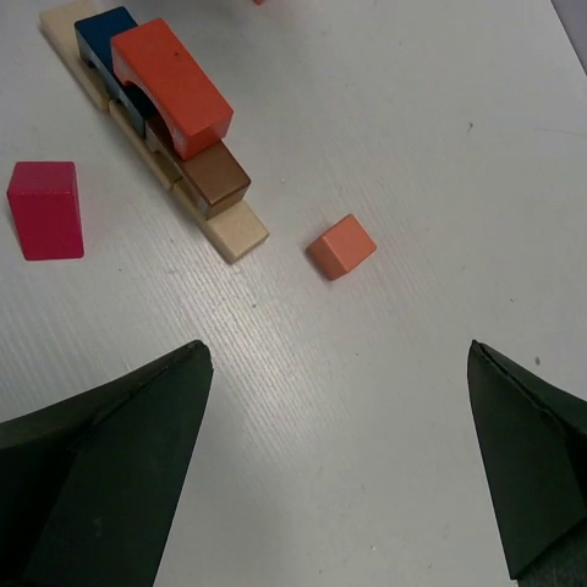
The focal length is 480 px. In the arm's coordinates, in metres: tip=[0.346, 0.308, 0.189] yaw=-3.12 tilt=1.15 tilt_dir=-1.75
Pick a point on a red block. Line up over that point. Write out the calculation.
Red block: at (42, 190)
Going straight down, the gripper lands at: (238, 378)
Offset right in the image: about -0.113 m
Offset up in the image: about 0.092 m
Image right, in the arm's axes = (cos(yaw), sin(yaw)) = (cos(-3.12), sin(-3.12)) = (-1.000, -0.022)
Image up, in the arm's axes = (-sin(yaw), cos(yaw)) = (0.022, -1.000)
Move = offset right * image right + offset up * image up = -0.113 * (-1.000, -0.022) + 0.092 * (0.022, -1.000) = (0.115, -0.090) m
Goal = tip + move = (0.346, 0.308) + (0.115, -0.090) = (0.461, 0.218) m
Distance to move = sqrt(0.115^2 + (-0.090)^2) = 0.146 m
Lined up before moving (within 0.02 m)? 0.146 >= 0.02, so no
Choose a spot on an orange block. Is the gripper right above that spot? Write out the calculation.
Orange block: at (153, 60)
Going straight down, the gripper lands at: (238, 378)
Offset right in the image: about -0.066 m
Offset up in the image: about 0.150 m
Image right, in the arm's axes = (cos(yaw), sin(yaw)) = (cos(-3.12), sin(-3.12)) = (-1.000, -0.022)
Image up, in the arm's axes = (-sin(yaw), cos(yaw)) = (0.022, -1.000)
Move = offset right * image right + offset up * image up = -0.066 * (-1.000, -0.022) + 0.150 * (0.022, -1.000) = (0.069, -0.149) m
Goal = tip + move = (0.346, 0.308) + (0.069, -0.149) = (0.415, 0.159) m
Distance to move = sqrt(0.069^2 + (-0.149)^2) = 0.164 m
Lined up (within 0.02 m)? 0.164 >= 0.02, so no
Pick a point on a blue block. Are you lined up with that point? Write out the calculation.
Blue block: at (95, 31)
Going straight down, the gripper lands at: (238, 378)
Offset right in the image: about -0.097 m
Offset up in the image: about 0.179 m
Image right, in the arm's axes = (cos(yaw), sin(yaw)) = (cos(-3.12), sin(-3.12)) = (-1.000, -0.022)
Image up, in the arm's axes = (-sin(yaw), cos(yaw)) = (0.022, -1.000)
Move = offset right * image right + offset up * image up = -0.097 * (-1.000, -0.022) + 0.179 * (0.022, -1.000) = (0.101, -0.177) m
Goal = tip + move = (0.346, 0.308) + (0.101, -0.177) = (0.447, 0.131) m
Distance to move = sqrt(0.101^2 + (-0.177)^2) = 0.204 m
Lined up (within 0.02 m)? 0.204 >= 0.02, so no
